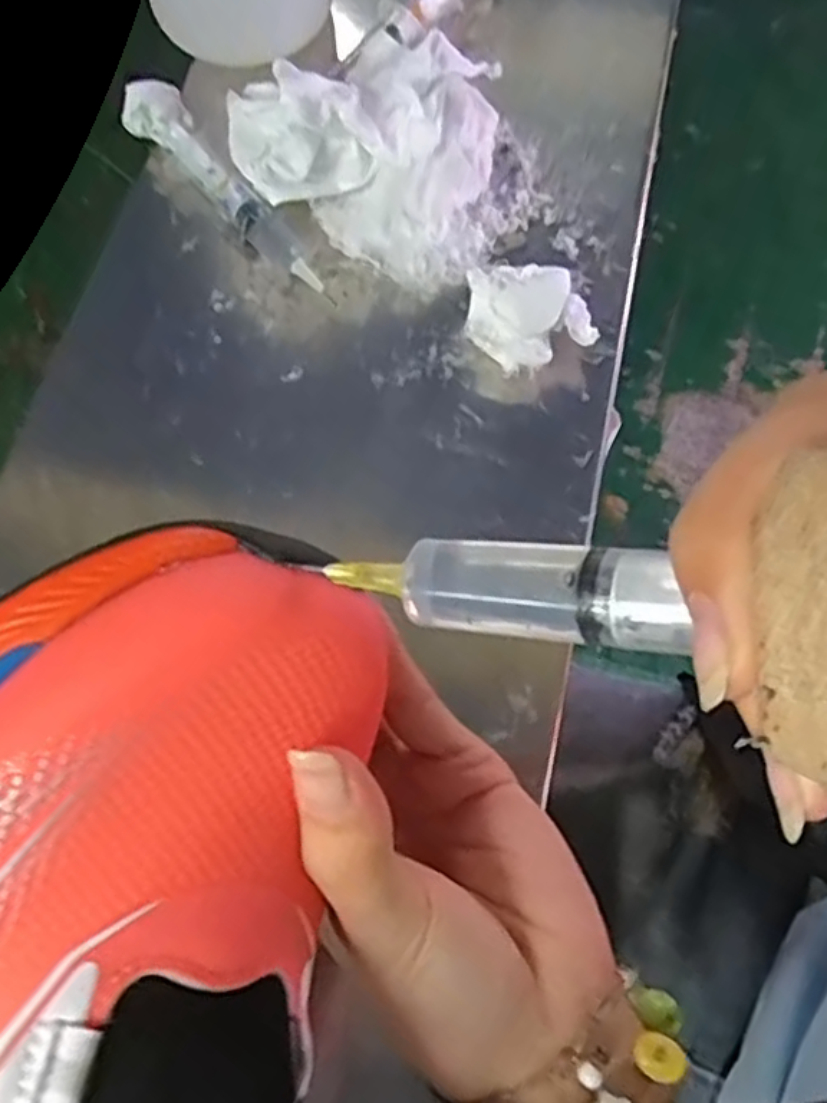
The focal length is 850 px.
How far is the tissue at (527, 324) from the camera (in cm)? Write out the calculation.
Endpoints: (463, 329), (597, 329)
Physical span ~ 5.6 cm
Span in the image = 597 - 463 = 134 px
Depth = focal length * physical span / span in the image = 850 * 5.6 / 134 = 35.5 cm
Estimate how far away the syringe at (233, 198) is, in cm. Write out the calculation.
Endpoints: (123, 99), (334, 304)
Physical span ~ 13.2 cm
Span in the image = sqrt((334 - 123)**2 + (304 - 99)**2) = 294 px
Depth = focal length * physical span / span in the image = 850 * 13.2 / 294 = 38.2 cm
